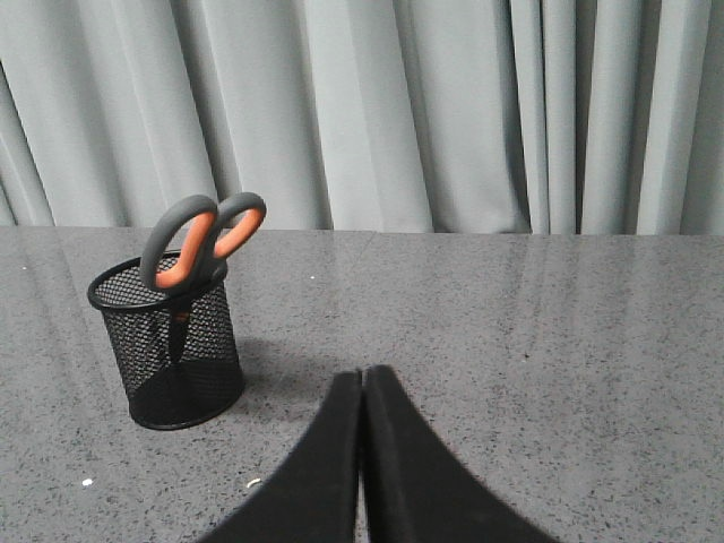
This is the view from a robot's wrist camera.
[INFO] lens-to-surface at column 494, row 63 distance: 62.0 centimeters
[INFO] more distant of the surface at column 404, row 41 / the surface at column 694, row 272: The surface at column 404, row 41
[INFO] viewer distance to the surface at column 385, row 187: 67.6 centimeters
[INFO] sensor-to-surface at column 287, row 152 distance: 70.1 centimeters
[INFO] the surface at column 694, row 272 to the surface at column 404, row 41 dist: 38.3 centimeters
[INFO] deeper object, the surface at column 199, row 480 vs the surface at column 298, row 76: The surface at column 298, row 76
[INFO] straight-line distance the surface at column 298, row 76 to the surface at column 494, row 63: 23.4 centimeters
